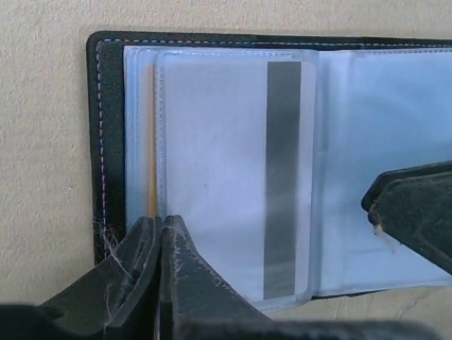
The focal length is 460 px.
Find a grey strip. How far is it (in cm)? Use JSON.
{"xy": [283, 71], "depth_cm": 15.5}
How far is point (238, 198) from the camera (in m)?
0.157
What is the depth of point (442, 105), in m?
0.172
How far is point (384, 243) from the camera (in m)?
0.178
